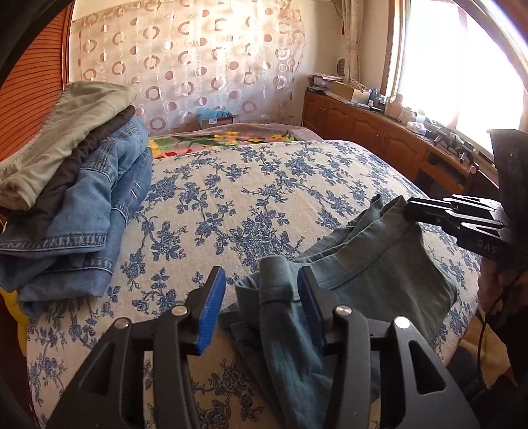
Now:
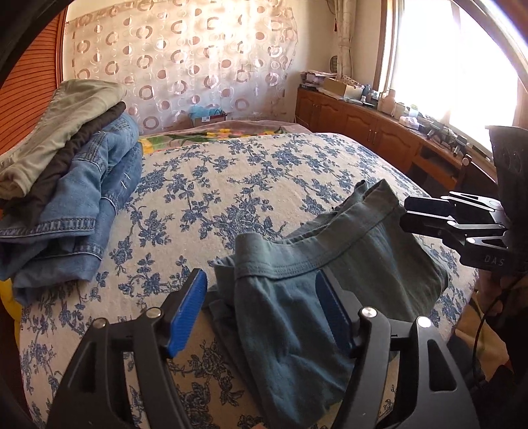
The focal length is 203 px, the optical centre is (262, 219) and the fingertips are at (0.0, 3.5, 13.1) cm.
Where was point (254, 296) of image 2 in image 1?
[279, 319]
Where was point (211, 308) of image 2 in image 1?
[232, 329]
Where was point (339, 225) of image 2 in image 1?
[358, 243]
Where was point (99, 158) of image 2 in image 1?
[109, 168]
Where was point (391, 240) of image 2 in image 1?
[407, 257]
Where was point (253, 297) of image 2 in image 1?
[278, 321]
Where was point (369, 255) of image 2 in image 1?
[386, 274]
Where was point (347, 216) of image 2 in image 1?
[366, 234]
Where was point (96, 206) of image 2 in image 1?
[107, 220]
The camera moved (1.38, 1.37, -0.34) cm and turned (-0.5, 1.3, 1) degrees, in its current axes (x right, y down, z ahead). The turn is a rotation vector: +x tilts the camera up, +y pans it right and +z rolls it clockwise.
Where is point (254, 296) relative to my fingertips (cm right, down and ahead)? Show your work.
Match in image 1: (279, 319)
Lens distortion: too large to triangulate
Depth by eye ~ 11.4 cm
Right of the camera ~ -0.4 cm
Down from the camera ~ 4.5 cm
From the fingertips = (right, down, depth) - fingertips = (-0.4, 4.5, 11.4) - (0.0, 3.5, 13.1) = (-0.4, 1.0, -1.7) cm
If I closed now, would that point be between the fingertips? yes
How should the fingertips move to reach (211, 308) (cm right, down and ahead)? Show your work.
Match in image 1: (232, 329)
Lens distortion: too large to triangulate
Depth by eye ~ 13.2 cm
Right of the camera ~ -3.7 cm
Down from the camera ~ 6.4 cm
From the fingertips = (right, down, depth) - fingertips = (-3.7, 6.4, 13.2) - (0.0, 3.5, 13.1) = (-3.7, 2.9, 0.1) cm
If I closed now, would that point be between the fingertips? no
